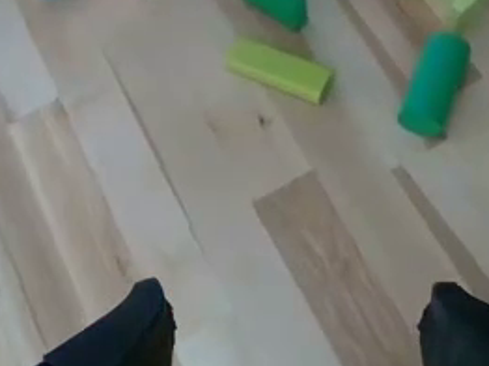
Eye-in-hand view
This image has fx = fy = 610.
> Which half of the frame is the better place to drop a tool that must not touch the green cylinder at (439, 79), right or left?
left
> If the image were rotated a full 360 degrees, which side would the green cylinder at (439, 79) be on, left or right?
right
